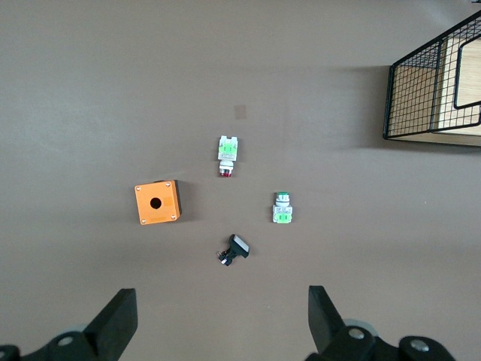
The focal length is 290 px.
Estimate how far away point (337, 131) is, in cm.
62.3
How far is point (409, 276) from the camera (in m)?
0.656
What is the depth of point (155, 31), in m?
0.591
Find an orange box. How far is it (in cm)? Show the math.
Pixel: (158, 198)
Endpoints: (155, 182), (161, 222)
Size in pixels = √((161 − 155)² + (222 − 182)²) = 40 px
Physical size ≈ 7.7 cm
Depth = focal length × physical size ÷ size in pixels = 290 × 7.7 ÷ 40 = 55.8 cm
